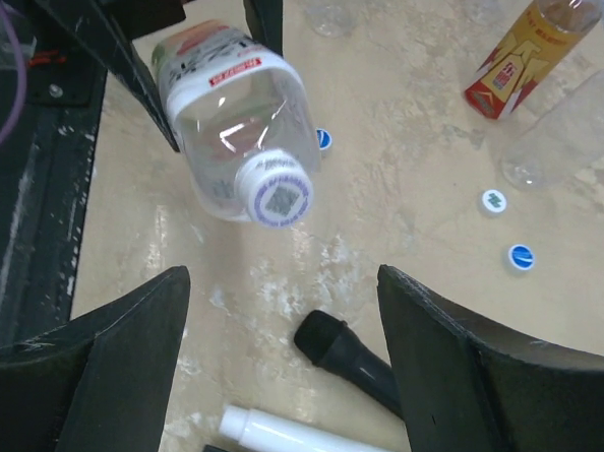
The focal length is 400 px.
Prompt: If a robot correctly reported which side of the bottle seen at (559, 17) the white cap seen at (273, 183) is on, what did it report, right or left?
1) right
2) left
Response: 2

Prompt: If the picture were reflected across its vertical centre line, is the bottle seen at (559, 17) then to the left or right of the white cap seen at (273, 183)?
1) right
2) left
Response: 2

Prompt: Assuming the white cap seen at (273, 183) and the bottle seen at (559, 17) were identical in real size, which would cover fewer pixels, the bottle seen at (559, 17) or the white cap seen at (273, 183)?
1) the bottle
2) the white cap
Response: 1

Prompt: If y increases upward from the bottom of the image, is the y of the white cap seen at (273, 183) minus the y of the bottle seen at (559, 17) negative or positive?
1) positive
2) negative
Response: 2

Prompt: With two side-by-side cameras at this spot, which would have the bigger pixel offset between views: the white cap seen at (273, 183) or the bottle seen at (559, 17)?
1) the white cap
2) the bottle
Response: 1

